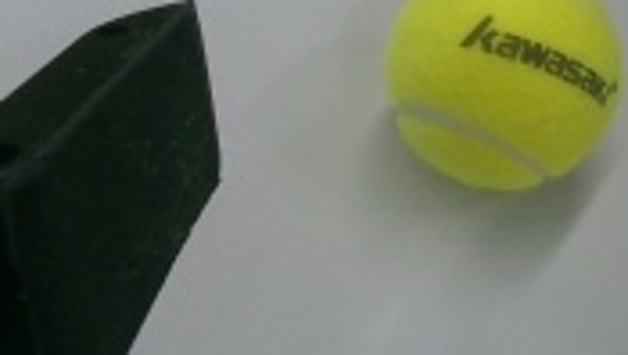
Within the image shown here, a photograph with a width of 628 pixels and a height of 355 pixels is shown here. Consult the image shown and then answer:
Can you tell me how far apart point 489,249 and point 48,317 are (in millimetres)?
166

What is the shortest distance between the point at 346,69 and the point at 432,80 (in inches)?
2.53

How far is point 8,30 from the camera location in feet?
0.84

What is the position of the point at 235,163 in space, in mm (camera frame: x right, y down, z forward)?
(-22, -5, 236)

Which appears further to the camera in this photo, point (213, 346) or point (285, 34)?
point (285, 34)

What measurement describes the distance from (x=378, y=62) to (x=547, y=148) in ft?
0.26

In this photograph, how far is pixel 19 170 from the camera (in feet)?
0.23

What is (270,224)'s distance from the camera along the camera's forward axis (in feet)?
0.74

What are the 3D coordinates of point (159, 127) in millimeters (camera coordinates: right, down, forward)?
(-16, -6, 90)

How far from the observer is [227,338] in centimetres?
21.1

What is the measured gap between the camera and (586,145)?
0.20 meters

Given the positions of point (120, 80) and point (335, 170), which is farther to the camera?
point (335, 170)

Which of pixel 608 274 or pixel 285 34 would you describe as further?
pixel 285 34

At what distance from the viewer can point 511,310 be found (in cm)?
21.6

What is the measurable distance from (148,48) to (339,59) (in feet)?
0.57

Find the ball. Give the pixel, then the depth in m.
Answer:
(504, 69), 0.185 m

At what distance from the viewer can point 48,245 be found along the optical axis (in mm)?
74

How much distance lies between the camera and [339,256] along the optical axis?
0.22 m
